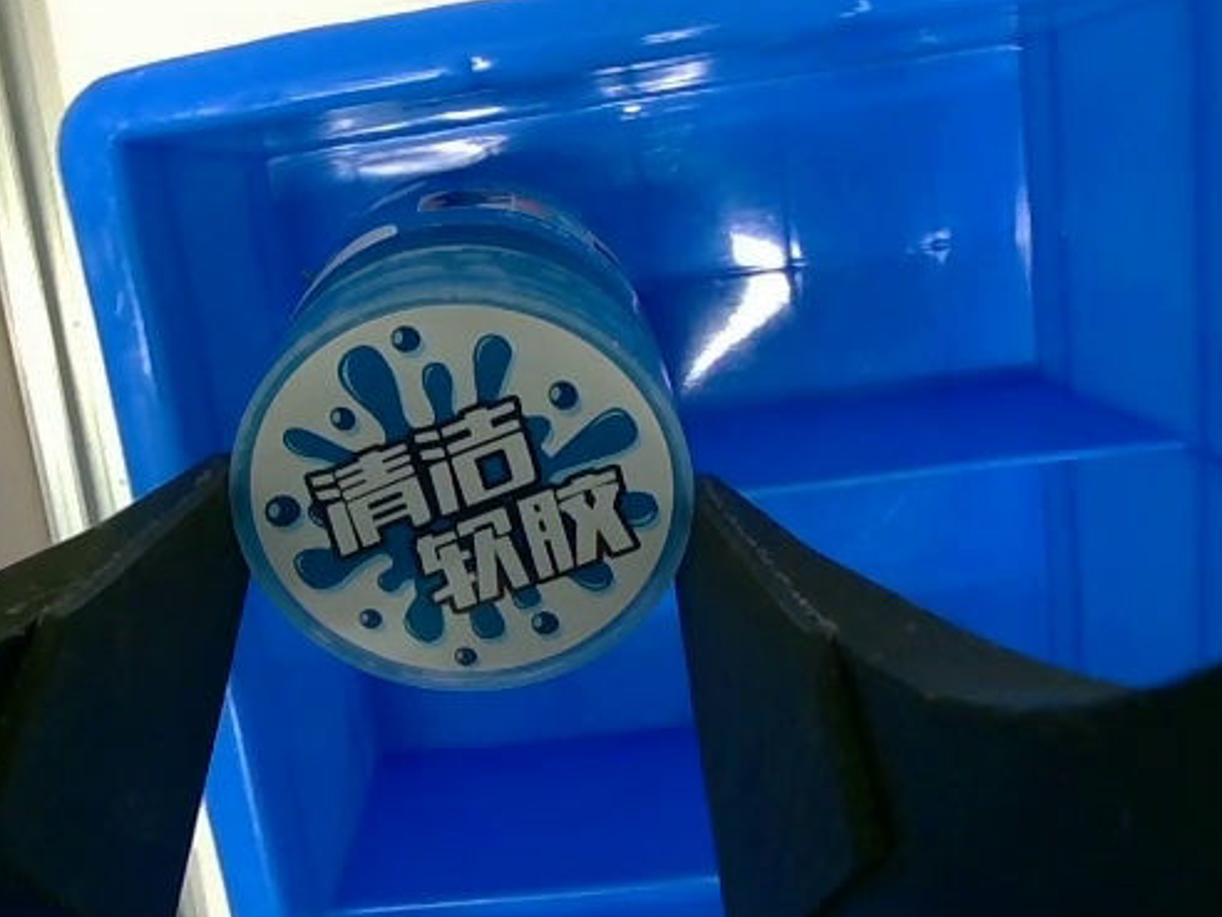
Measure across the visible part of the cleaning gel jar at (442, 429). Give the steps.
True span: about 5.8 cm
Endpoints: (285, 351), (682, 550)
Span in pixels = sqrt((682 - 285)^2 + (550 - 351)^2) = 444 px
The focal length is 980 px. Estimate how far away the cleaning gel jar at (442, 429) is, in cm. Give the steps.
Distance = focal length * true span / span in pixels = 980 * 5.8 / 444 = 12.8 cm
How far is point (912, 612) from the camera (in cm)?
9.2
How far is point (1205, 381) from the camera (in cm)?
17.0
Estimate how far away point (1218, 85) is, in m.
0.156
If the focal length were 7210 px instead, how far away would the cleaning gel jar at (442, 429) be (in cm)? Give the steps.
Distance = focal length * true span / span in pixels = 7210 * 5.8 / 444 = 94.2 cm
